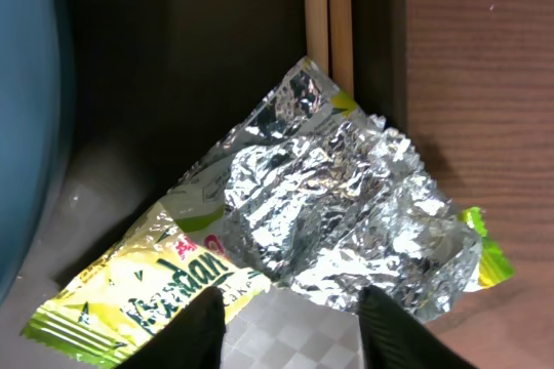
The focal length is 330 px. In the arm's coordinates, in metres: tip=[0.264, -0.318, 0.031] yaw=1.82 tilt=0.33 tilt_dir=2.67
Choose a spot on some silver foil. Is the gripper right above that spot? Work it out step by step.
Silver foil: pixel (343, 224)
Where the gripper would land: (277, 276)
Error right in the picture ≈ 0.022 m
Error up in the picture ≈ 0.017 m
Picture right, in the arm's axes = (cos(yaw), sin(yaw)) = (cos(1.82), sin(1.82)) = (-0.247, 0.969)
Picture up, in the arm's axes = (-sin(yaw), cos(yaw)) = (-0.969, -0.247)
Move = error right × picture right + error up × picture up = 0.022 × (-0.247, 0.969) + 0.017 × (-0.969, -0.247) = (-0.022, 0.017) m
Goal = tip + move = (0.264, -0.318) + (-0.022, 0.017) = (0.242, -0.301) m
Distance to move = √((-0.022)² + 0.017²) = 0.028 m
Lined up (within 0.02 m)? 0.028 ≥ 0.02, so no
